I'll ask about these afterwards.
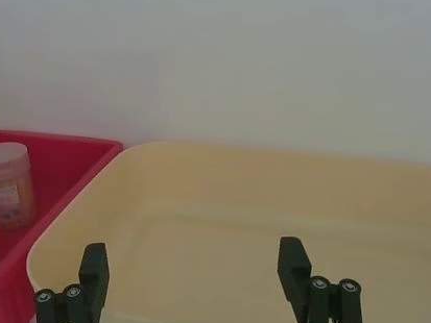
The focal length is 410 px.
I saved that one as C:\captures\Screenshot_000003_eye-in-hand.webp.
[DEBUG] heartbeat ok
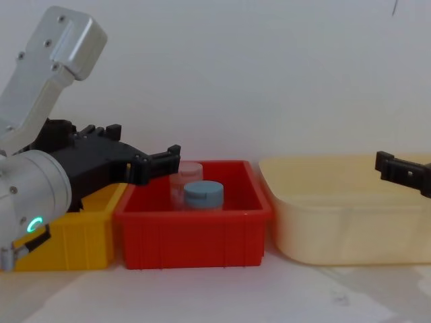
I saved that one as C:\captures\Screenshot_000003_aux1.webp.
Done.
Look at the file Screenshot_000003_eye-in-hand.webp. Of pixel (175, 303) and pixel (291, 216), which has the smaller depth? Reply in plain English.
Between pixel (175, 303) and pixel (291, 216), the lens is nearest to pixel (175, 303).

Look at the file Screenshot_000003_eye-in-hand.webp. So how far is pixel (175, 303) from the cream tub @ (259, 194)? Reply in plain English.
The segment joining pixel (175, 303) and the cream tub @ (259, 194) has a length of 151 mm.

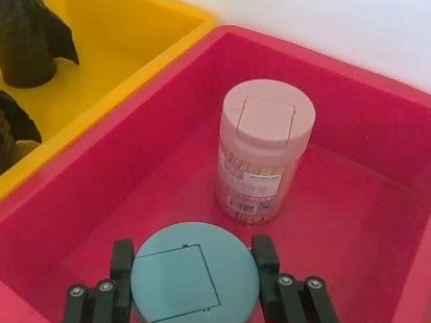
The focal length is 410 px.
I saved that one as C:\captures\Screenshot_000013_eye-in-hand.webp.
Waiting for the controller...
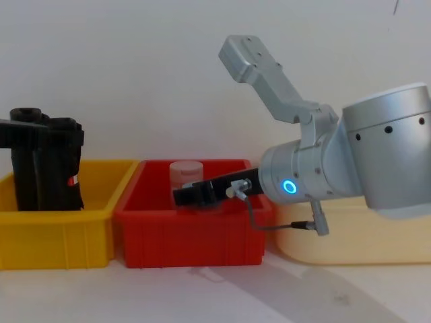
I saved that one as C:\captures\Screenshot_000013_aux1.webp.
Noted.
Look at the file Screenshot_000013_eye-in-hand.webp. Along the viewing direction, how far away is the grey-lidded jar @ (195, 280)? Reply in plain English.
The image puts the grey-lidded jar @ (195, 280) at a depth of 139 mm.

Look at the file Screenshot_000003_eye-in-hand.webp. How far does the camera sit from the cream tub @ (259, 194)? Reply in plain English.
From the look of it, the cream tub @ (259, 194) is 439 mm from the camera.

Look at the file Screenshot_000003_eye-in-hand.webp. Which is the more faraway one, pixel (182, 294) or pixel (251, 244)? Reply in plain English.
Out of pixel (182, 294) and pixel (251, 244), the one further from the camera is pixel (251, 244).

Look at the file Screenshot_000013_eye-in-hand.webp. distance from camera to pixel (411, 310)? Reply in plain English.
From where the picture was taken, pixel (411, 310) is about 170 mm away.

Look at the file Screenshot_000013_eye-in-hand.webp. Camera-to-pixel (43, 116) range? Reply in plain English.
Relative to the camera, pixel (43, 116) sits at a depth of 322 mm.

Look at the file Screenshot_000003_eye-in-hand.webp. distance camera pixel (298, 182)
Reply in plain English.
Pixel (298, 182) appears at a camera distance of 415 mm.

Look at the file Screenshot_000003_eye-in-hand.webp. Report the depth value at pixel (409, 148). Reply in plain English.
The distance between the lens and pixel (409, 148) is 419 mm.

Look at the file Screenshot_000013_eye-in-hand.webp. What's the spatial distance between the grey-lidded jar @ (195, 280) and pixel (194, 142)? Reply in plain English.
The grey-lidded jar @ (195, 280) and pixel (194, 142) sit about 182 mm from each other.

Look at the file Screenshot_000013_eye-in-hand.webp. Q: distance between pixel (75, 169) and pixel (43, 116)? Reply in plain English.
The distance from pixel (75, 169) to pixel (43, 116) is 136 mm.

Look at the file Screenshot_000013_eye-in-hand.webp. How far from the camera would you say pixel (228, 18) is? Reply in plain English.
From the look of it, pixel (228, 18) is 324 mm from the camera.

